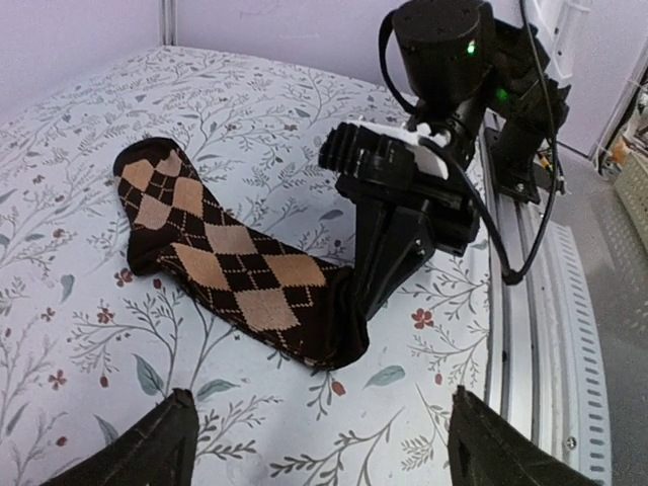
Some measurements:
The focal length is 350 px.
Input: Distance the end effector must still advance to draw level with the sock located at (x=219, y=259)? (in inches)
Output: 6.1
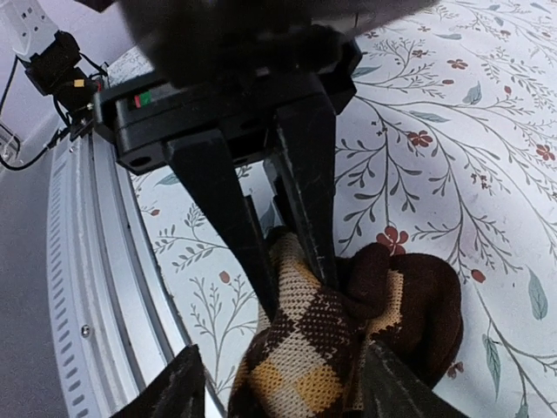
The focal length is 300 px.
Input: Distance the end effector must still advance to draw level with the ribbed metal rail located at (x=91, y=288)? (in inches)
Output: 3.4
